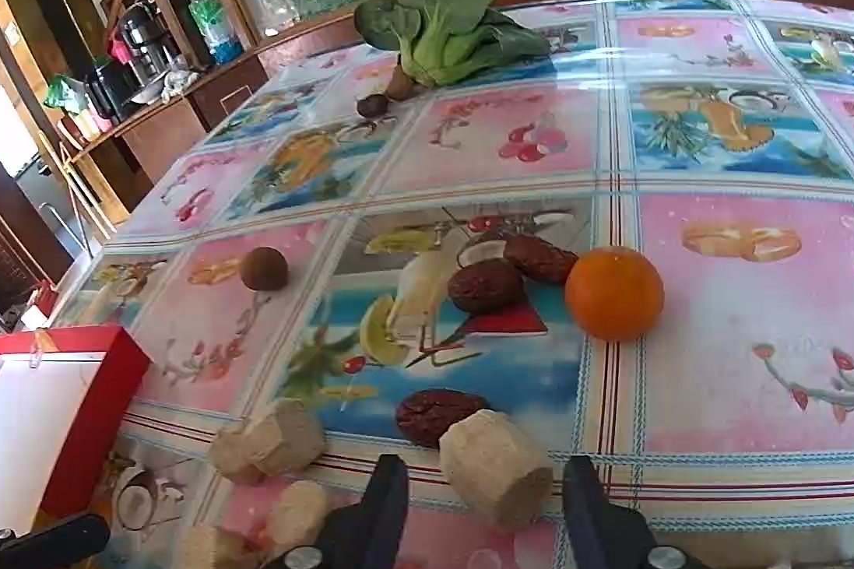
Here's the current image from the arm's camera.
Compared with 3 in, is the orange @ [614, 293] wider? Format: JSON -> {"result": false}
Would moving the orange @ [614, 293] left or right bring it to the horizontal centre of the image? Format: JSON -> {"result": "left"}
